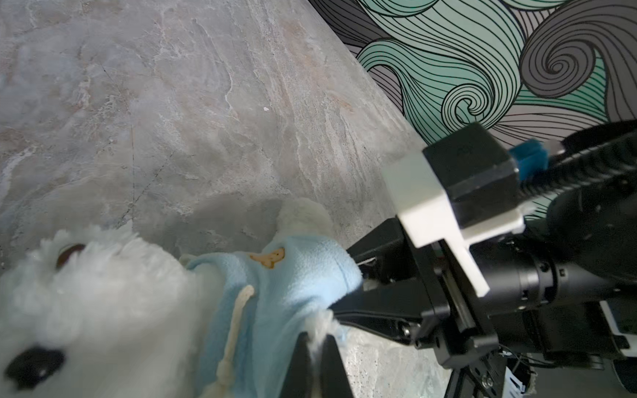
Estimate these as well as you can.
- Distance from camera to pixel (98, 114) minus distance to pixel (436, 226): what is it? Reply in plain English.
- 6.2 inches.
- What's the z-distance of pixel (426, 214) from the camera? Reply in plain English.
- It's 4.1 inches away.
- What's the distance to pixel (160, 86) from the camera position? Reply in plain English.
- The camera is 12.5 inches from pixel (160, 86).
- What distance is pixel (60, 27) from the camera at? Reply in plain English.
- It's 11.3 inches away.
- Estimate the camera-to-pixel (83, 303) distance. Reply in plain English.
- 4.3 inches, roughly.
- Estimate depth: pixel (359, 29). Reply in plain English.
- Its depth is about 24.8 inches.
